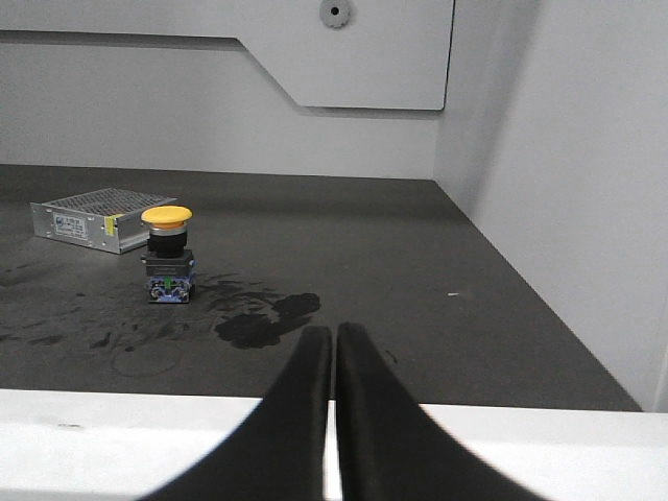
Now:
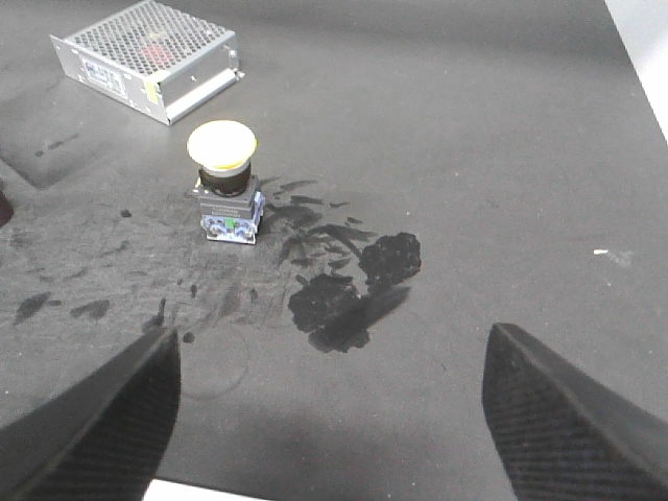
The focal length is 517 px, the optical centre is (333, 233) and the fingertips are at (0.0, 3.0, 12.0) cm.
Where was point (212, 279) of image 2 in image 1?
[151, 321]
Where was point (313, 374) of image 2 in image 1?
[234, 359]
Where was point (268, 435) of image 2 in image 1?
[196, 390]
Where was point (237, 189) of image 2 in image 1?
[176, 251]
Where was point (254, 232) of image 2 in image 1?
[187, 291]
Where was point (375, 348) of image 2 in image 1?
[284, 344]
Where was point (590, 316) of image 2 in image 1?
[448, 322]
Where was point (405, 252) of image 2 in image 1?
[308, 301]
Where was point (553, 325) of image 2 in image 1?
[421, 327]
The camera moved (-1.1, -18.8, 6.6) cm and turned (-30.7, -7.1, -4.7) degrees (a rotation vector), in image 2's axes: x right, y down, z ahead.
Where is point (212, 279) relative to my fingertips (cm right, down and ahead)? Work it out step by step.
Same point in image 1: (151, 321)
Lens distortion: small
With the camera's turn undone = (151, 321) rotated by (30.7, 7.1, 4.7) degrees = (218, 22)
Disparity in y = 22 − 279 = -257 px
Pixels from centre = 22 − 233 = -211 px
Depth = (focal length × move down − pixels from centre × move ahead) ÷ disparity = (517 × (-18.8) − (-211) × 6.6) ÷ (-257) = (-9719.6 − (-1392.6)) ÷ (-257) = -8327 ÷ (-257) = 32.4 cm
Right of the camera = (x − centre x) × depth ÷ focal length = (212 − 333) × 32.4 ÷ 517 = -7.6 cm
Down from the camera = (y − centre y) × depth ÷ focal length = (279 − 233) × 32.4 ÷ 517 = 2.9 cm
Offset = (right, down, depth) − fingertips = (-7.6, 2.9, 32.4) − (0.0, 3.0, 12.0) = (-7.6, -0.1, 20.4) cm
Would the fingertips close on that exact spot? no
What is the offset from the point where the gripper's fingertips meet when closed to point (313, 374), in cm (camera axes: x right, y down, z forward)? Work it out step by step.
Same point in image 1: (234, 359)
Lens distortion: small
With the camera's turn undone = (234, 359) rotated by (30.7, 7.1, 4.7) degrees = (301, 69)
Disparity in y = 69 − 374 = -305 px
Pixels from centre = 69 − 233 = -164 px
Depth = (focal length × move down − pixels from centre × move ahead) ÷ disparity = (517 × (-18.8) − (-164) × 6.6) ÷ (-305) = (-9719.6 − (-1082.4)) ÷ (-305) = -8637.2 ÷ (-305) = 28.3 cm
Right of the camera = (x − centre x) × depth ÷ focal length = (313 − 333) × 28.3 ÷ 517 = -1.1 cm
Down from the camera = (y − centre y) × depth ÷ focal length = (374 − 233) × 28.3 ÷ 517 = 7.7 cm
Offset = (right, down, depth) − fingertips = (-1.1, 7.7, 28.3) − (0.0, 3.0, 12.0) = (-1.1, 4.7, 16.3) cm
Would the fingertips close on that exact spot? no
